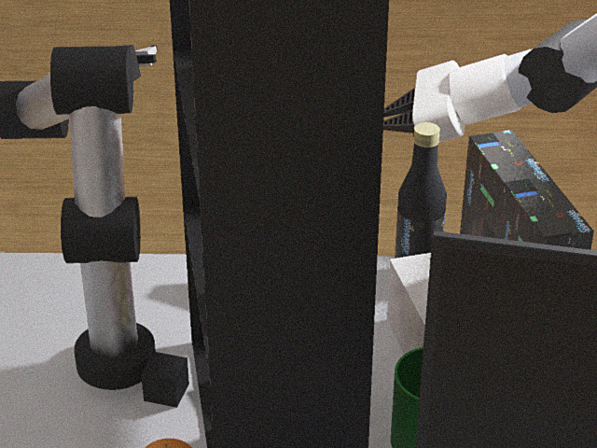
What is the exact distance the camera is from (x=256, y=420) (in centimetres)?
118.1

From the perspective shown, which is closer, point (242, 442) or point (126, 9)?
point (242, 442)

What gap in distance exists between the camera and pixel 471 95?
1525mm

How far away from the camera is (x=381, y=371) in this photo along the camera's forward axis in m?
1.462

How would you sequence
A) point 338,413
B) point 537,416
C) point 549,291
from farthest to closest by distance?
point 338,413
point 537,416
point 549,291

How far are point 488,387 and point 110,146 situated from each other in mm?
511

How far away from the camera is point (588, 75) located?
143.8cm

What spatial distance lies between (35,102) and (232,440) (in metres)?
0.479

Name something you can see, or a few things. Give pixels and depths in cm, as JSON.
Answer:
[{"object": "bottle", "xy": [421, 196], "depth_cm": 149.7}]

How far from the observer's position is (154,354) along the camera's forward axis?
4.673 feet

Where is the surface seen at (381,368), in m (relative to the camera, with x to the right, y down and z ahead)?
(0.098, 0.172, 1.466)

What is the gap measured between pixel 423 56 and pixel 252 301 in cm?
293.7

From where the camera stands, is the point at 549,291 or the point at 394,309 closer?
the point at 549,291

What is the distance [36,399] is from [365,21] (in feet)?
2.252

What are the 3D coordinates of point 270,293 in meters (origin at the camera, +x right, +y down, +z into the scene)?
(-0.025, 0.062, 1.096)

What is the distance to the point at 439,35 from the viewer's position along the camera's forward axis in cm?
406.2

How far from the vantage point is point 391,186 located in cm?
331.6

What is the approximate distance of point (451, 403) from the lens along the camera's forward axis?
1.034 metres
